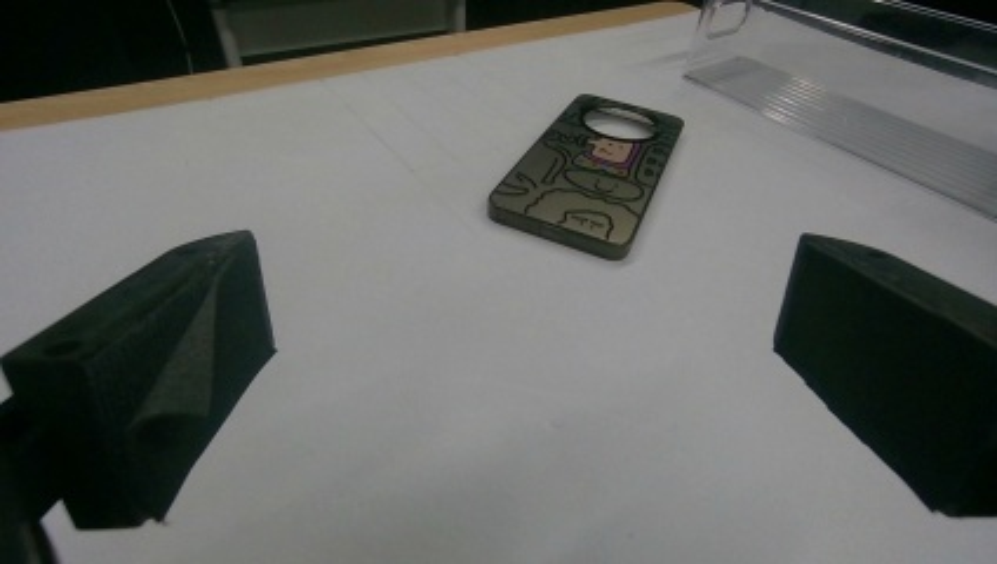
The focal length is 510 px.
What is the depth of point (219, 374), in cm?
7.3
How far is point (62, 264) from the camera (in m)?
0.227
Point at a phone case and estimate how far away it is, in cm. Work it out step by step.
Pixel: (572, 193)
Endpoints: (531, 146), (650, 196)
Apparent size = √((650 - 531)² + (196 - 146)²) = 129 px
Physical size ≈ 7.7 cm
Distance = focal length · physical size / apparent size = 510 · 7.7 / 129 = 30.4 cm
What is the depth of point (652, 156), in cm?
31.3
